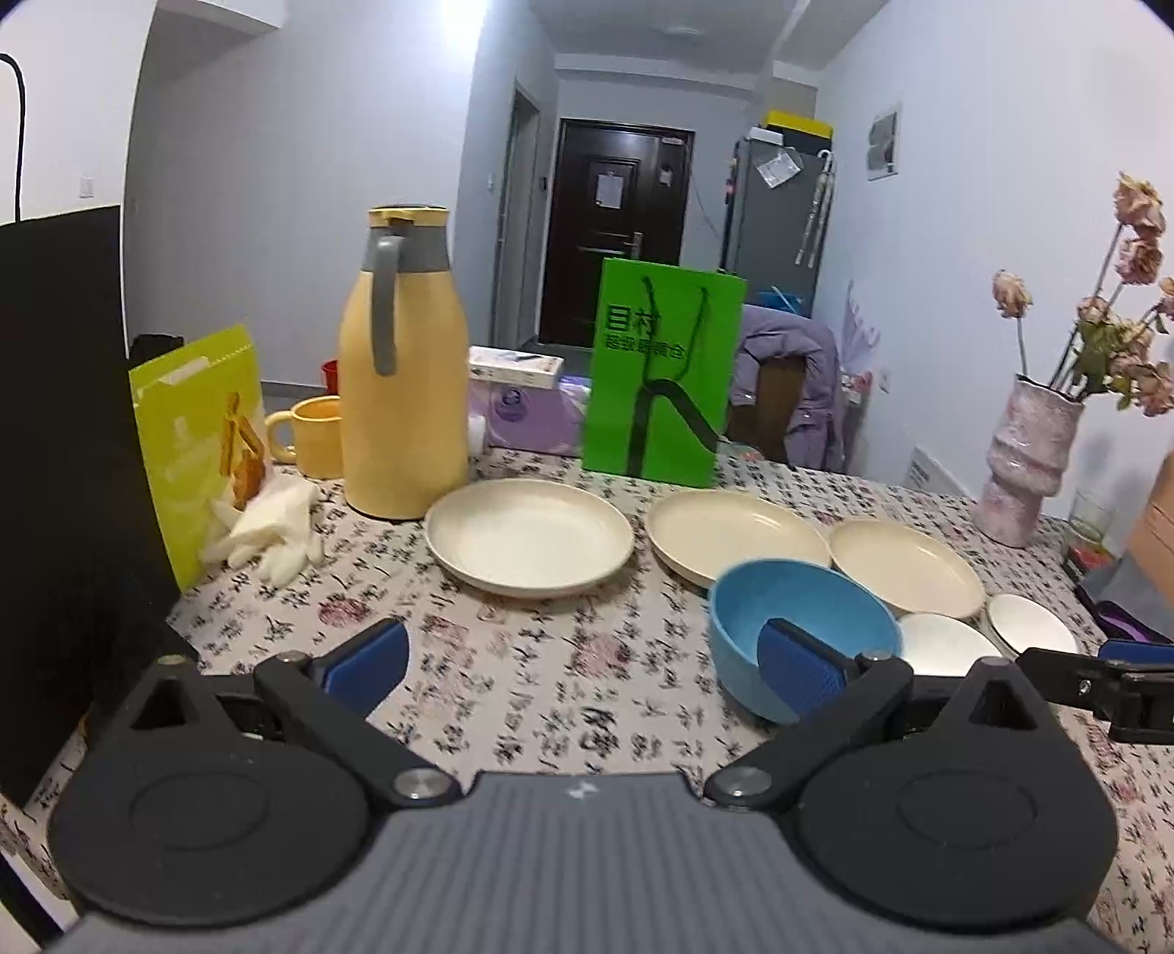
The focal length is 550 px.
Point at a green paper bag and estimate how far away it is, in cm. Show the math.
Location: (666, 326)
Edge pixels: (643, 478), (676, 267)
Size in the image = √((676 − 643)² + (478 − 267)²) = 214 px
Physical size ≈ 26.6 cm
Distance = focal length × physical size / size in the image = 550 × 26.6 / 214 = 68.4 cm
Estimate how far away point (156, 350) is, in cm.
178.2
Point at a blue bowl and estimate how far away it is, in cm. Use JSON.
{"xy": [813, 597], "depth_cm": 40.8}
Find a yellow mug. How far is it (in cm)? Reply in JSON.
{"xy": [315, 422], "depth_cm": 57.6}
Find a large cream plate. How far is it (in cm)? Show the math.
Location: (511, 538)
Edge pixels: (425, 538), (633, 538)
Size in the image = 633 − 425 = 208 px
Physical size ≈ 19.4 cm
Distance = focal length × physical size / size in the image = 550 × 19.4 / 208 = 51.3 cm
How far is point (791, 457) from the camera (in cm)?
128.0
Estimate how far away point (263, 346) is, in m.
2.899
